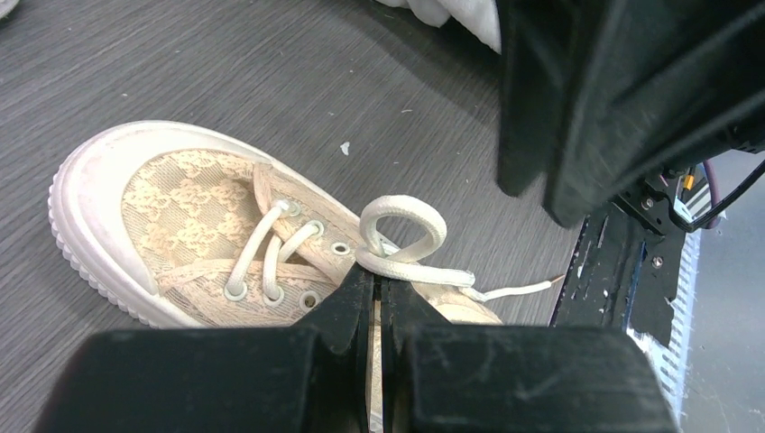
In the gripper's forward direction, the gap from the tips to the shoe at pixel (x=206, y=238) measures 0.016 meters.
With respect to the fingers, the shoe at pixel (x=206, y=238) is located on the left.
